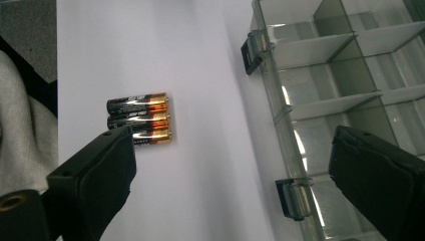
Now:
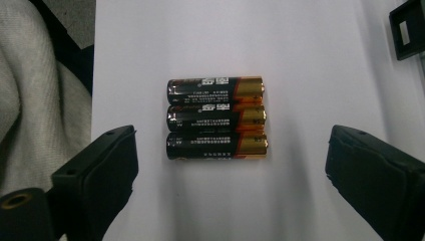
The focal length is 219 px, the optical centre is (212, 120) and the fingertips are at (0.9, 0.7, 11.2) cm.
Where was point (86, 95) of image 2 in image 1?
[53, 119]
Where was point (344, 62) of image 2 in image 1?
[220, 78]
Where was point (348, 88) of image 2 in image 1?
[222, 94]
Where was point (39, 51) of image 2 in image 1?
[14, 89]
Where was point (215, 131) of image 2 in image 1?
[138, 128]
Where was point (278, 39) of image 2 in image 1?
[179, 68]
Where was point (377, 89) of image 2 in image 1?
[239, 93]
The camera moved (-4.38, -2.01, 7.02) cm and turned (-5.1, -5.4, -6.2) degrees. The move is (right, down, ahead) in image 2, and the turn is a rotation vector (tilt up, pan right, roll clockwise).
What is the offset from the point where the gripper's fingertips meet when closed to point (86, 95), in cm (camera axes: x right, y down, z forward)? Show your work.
Match in image 1: (53, 119)
Lens distortion: small
Without the rotation = (53, 119) rotated by (5.1, 5.4, 6.2) degrees = (84, 85)
Disparity in y = 85 - 95 = -10 px
Pixels from centre = 85 - 120 = -35 px
Depth = (focal length * move down - pixels from centre * move ahead) / disparity = (219 * (-2.01) - (-35) * 7.02) / (-10) = (-440.19 - (-245.7)) / (-10) = -194.49 / (-10) = 19.4 cm
Right of the camera = (x - centre x) * depth / focal length = (86 - 212) * 19.4 / 219 = -11.2 cm
Down from the camera = (y - centre y) * depth / focal length = (95 - 120) * 19.4 / 219 = -2.2 cm
Offset = (right, down, depth) - fingertips = (-11.2, -2.2, 19.4) - (0.9, 0.7, 11.2) = (-12.1, -2.9, 8.2) cm
Would closing now pinch that exact spot? no
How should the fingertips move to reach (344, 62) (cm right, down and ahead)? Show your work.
Match in image 1: (220, 78)
Lens distortion: small
Without the rotation = (220, 78) rotated by (5.1, 5.4, 6.2) degrees = (247, 59)
Disparity in x = 247 - 344 = -97 px
Pixels from centre = 247 - 212 = 35 px
Depth = (focal length * move right - pixels from centre * move ahead) / disparity = (219 * (-4.38) - 35 * 7.02) / (-97) = (-959.22 - 245.7) / (-97) = -1204.92 / (-97) = 12.4 cm
Right of the camera = (x - centre x) * depth / focal length = (344 - 212) * 12.4 / 219 = 7.5 cm
Down from the camera = (y - centre y) * depth / focal length = (62 - 120) * 12.4 / 219 = -3.3 cm
Offset = (right, down, depth) - fingertips = (7.5, -3.3, 12.4) - (0.9, 0.7, 11.2) = (6.6, -4.0, 1.2) cm
Would closing now pinch that exact spot? no
